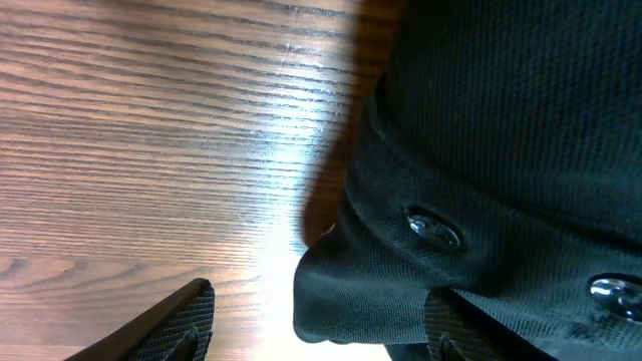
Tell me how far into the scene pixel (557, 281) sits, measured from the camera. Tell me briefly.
Its depth is about 75 millimetres.
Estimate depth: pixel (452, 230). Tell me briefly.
Close to 82 millimetres.
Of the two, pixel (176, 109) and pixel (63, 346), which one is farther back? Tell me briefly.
Pixel (63, 346) is further away.
